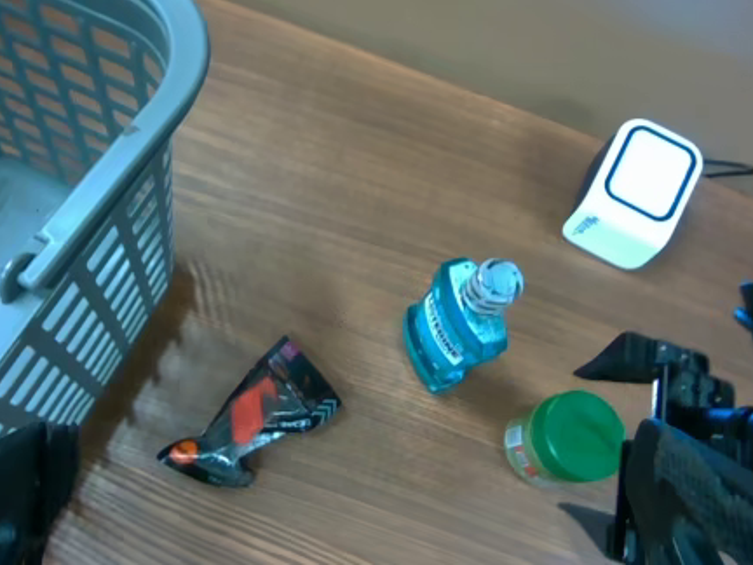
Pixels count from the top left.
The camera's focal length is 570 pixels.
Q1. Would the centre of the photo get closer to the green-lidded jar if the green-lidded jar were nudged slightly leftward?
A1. Yes.

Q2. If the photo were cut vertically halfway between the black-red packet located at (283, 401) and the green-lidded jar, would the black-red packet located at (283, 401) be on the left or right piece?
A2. Left.

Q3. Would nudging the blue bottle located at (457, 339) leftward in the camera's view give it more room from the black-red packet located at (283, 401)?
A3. No.

